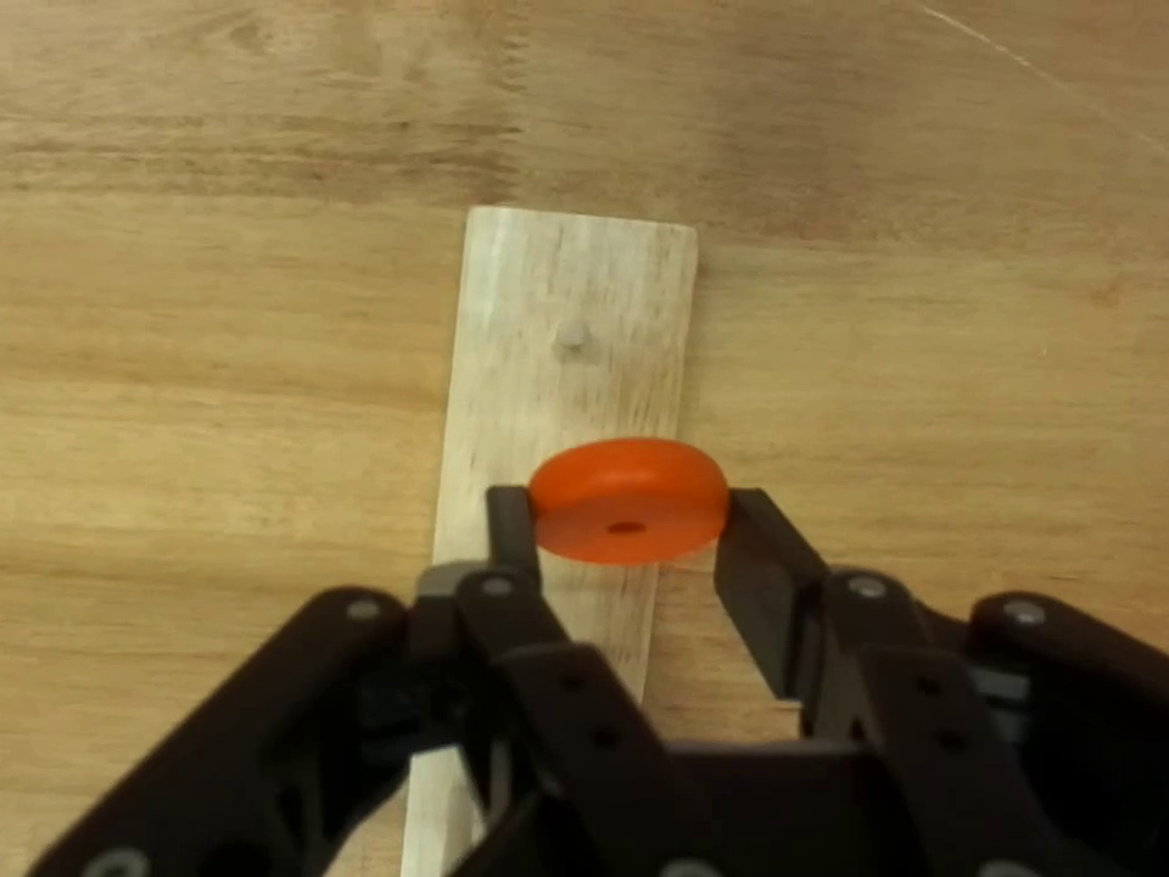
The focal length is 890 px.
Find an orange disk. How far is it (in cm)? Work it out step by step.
Position in the image: (630, 495)
Opposite edges: (531, 501), (727, 501)
Span in pixels = 727 - 531 = 196 px
True span ≈ 3.5 cm
Distance = focal length · true span / span in pixels = 890 · 3.5 / 196 = 15.9 cm
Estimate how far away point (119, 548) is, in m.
0.22
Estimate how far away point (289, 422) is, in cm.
21.9
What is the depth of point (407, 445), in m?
0.22
